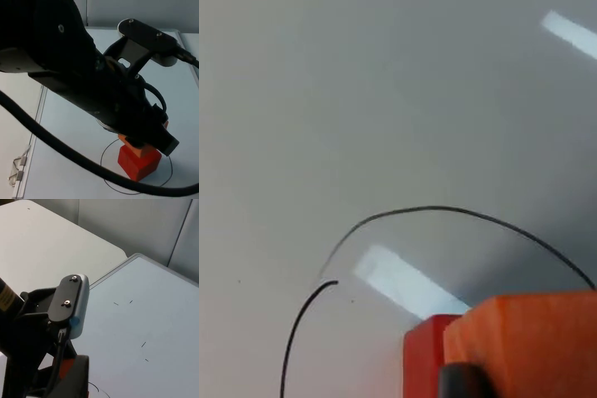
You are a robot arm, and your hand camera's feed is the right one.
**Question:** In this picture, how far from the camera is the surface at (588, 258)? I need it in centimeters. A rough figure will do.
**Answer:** 26cm

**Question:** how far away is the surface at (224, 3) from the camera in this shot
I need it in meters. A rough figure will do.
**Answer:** 0.28m

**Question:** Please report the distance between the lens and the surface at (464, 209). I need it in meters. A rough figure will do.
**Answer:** 0.26m

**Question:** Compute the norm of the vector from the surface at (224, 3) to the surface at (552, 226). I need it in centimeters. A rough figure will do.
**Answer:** 16cm

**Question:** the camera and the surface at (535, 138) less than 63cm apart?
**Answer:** yes

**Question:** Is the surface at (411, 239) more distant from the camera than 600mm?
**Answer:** no

